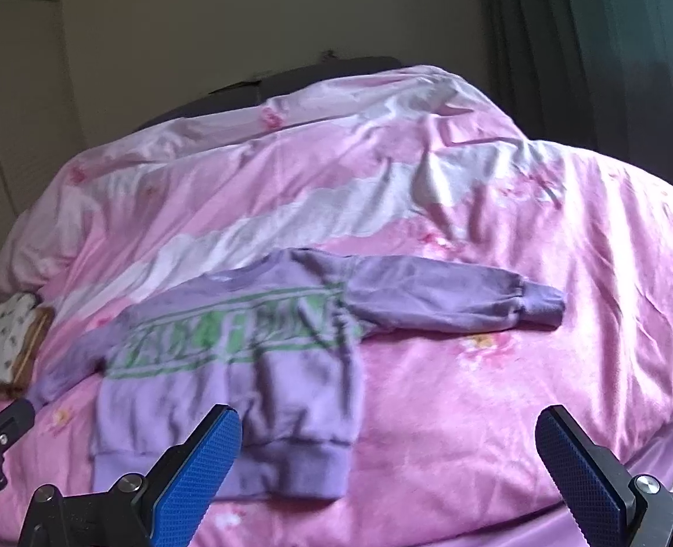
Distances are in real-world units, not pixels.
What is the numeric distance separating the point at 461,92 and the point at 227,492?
93.0 centimetres

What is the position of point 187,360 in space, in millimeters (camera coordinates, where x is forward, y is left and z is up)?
(426, 196, -108)

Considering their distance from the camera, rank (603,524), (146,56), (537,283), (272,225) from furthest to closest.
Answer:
(146,56), (272,225), (537,283), (603,524)

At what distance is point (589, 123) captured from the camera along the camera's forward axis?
1313 mm

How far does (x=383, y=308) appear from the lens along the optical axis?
422mm

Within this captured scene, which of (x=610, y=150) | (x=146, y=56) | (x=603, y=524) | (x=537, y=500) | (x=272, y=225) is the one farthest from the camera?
(x=146, y=56)

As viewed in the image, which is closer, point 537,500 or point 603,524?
point 603,524

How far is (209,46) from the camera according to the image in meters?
1.932

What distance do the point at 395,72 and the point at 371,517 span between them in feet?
3.164

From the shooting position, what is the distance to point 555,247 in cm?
42.8

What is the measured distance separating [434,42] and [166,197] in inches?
84.89

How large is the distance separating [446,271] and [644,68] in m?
1.399

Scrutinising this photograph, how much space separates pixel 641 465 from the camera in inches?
10.81

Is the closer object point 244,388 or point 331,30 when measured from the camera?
point 244,388

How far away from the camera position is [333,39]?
1997 millimetres

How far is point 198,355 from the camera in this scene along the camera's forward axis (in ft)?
1.406

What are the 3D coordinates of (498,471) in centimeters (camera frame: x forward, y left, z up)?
(26.2, -14.1, -17.8)

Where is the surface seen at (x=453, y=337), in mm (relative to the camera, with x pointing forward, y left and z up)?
(375, -128, -70)

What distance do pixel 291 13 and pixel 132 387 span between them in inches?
93.31

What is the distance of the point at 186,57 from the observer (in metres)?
1.944

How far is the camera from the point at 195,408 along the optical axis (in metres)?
0.361

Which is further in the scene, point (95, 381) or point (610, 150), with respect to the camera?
point (610, 150)

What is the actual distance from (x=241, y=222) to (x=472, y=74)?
2.282m
